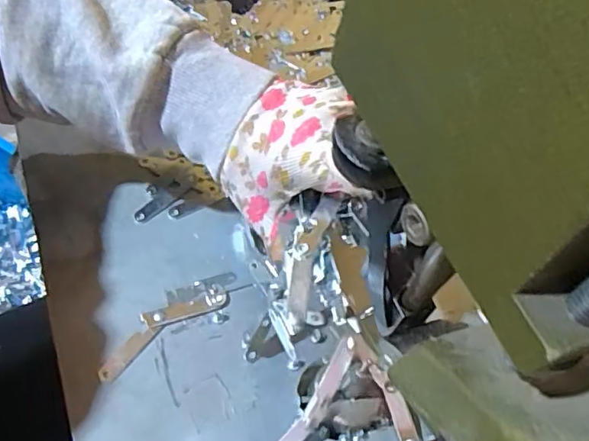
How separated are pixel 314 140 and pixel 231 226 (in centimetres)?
12.6

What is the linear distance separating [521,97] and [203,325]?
0.943 feet

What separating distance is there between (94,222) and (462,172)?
12.36 inches

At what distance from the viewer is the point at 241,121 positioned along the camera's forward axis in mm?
303

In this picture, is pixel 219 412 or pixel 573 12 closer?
pixel 573 12

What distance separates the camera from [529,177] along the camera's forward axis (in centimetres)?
9.8

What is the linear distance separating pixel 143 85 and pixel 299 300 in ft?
0.461

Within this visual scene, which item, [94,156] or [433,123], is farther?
[94,156]

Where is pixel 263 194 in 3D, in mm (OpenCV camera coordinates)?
(-17, -14, 308)

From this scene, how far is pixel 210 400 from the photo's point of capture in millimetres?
329

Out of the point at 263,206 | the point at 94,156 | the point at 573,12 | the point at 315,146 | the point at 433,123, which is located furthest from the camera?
the point at 94,156

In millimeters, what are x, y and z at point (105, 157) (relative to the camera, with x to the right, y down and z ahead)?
(-139, -46, 411)

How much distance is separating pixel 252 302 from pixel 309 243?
0.097m

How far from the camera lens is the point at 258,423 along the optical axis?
326mm

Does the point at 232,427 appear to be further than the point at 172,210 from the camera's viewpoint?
No

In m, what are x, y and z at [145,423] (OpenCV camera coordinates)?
(-0.083, 0.114, 0.314)

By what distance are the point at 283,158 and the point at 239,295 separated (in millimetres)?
116

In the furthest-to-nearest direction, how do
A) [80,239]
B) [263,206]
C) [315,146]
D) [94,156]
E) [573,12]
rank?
[94,156]
[80,239]
[263,206]
[315,146]
[573,12]

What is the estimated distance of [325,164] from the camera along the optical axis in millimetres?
282

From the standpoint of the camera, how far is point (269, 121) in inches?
11.77

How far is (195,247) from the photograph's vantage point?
0.380 metres

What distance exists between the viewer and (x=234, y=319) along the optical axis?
14.15 inches

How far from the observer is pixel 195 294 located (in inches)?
14.25
